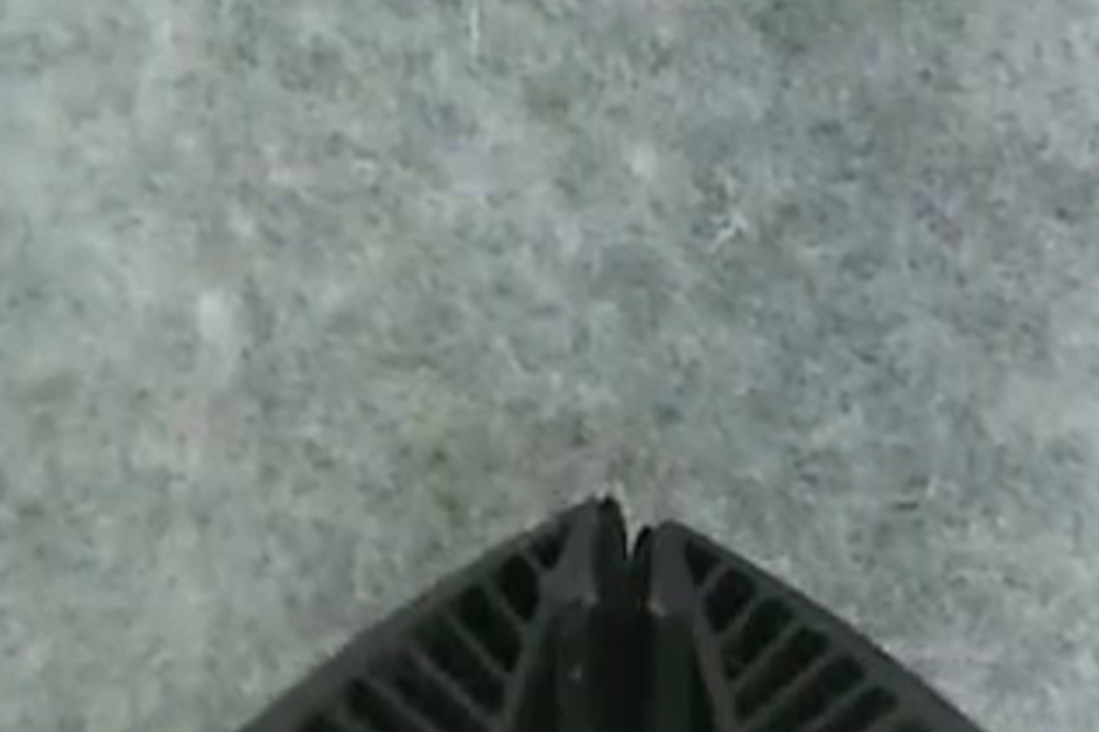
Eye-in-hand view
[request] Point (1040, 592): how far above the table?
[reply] 0.000 meters
